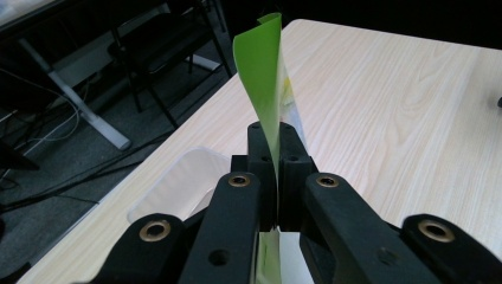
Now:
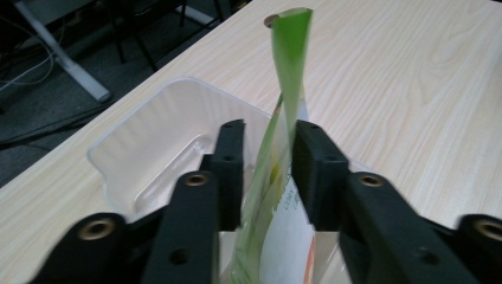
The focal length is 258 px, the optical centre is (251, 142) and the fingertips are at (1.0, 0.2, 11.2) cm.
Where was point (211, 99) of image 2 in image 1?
[218, 162]
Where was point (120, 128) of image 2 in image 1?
[150, 193]
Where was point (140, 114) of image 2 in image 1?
[164, 180]
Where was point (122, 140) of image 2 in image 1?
[151, 201]
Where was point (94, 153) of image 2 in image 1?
[132, 215]
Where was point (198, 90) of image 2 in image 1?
[208, 157]
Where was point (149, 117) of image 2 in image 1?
[171, 181]
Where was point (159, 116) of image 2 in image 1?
[178, 179]
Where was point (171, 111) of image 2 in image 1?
[187, 173]
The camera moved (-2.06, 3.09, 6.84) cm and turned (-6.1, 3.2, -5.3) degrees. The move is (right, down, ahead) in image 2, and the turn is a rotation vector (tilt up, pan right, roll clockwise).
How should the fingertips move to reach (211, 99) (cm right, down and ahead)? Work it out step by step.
In image 1: (218, 162)
Lens distortion: small
Corrected for the turn = (218, 162) rotated by (6.1, -3.2, 5.3) degrees = (203, 131)
Parallax in y = 131 − 99 = 32 px
Pixels from centre = 131 − 142 = -11 px
Depth = (focal length × move down − pixels from centre × move ahead) ÷ parallax = (258 × 3.09 − (-11) × 6.84) ÷ 32 = (797.22 − (-75.24)) ÷ 32 = 872.46 ÷ 32 = 27.3 cm
Right of the camera = (x − centre x) × depth ÷ focal length = (211 − 251) × 27.3 ÷ 258 = -4.2 cm
Down from the camera = (y − centre y) × depth ÷ focal length = (99 − 142) × 27.3 ÷ 258 = -4.6 cm
Offset = (right, down, depth) − fingertips = (-4.2, -4.6, 27.3) − (1.0, 0.2, 11.2) = (-5.2, -4.8, 16.1) cm
Is that point where the fingertips would close? no
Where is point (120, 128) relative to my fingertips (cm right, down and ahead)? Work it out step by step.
In image 1: (150, 193)
Lens distortion: small
Corrected for the turn = (150, 193) rotated by (6.1, -3.2, 5.3) degrees = (131, 156)
Parallax in y = 156 − 128 = 28 px
Pixels from centre = 156 − 142 = 14 px
Depth = (focal length × move down − pixels from centre × move ahead) ÷ parallax = (258 × 3.09 − 14 × 6.84) ÷ 28 = (797.22 − 95.76) ÷ 28 = 701.46 ÷ 28 = 25.1 cm
Right of the camera = (x − centre x) × depth ÷ focal length = (120 − 251) × 25.1 ÷ 258 = -12.7 cm
Down from the camera = (y − centre y) × depth ÷ focal length = (128 − 142) × 25.1 ÷ 258 = -1.4 cm
Offset = (right, down, depth) − fingertips = (-12.7, -1.4, 25.1) − (1.0, 0.2, 11.2) = (-13.7, -1.6, 13.9) cm
Is that point where the fingertips would close? no
